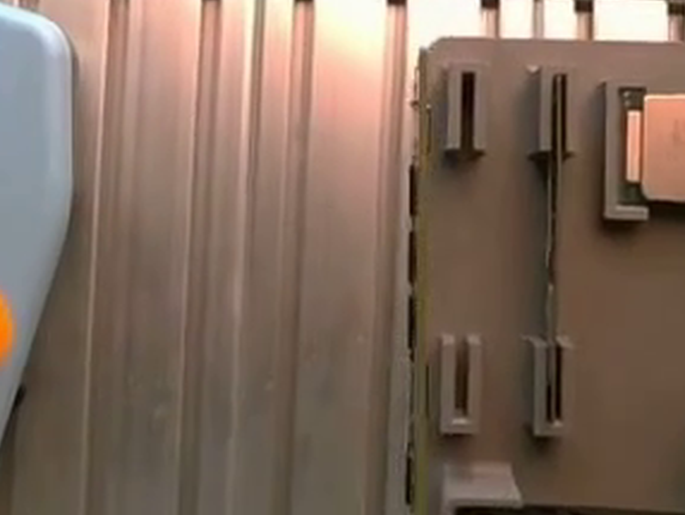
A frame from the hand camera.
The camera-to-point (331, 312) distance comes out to 16 inches.
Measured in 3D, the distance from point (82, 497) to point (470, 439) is 6 inches.
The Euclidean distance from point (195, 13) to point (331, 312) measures 6 inches.
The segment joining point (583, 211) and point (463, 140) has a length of 2 inches.
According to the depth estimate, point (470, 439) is 15 inches from the camera.
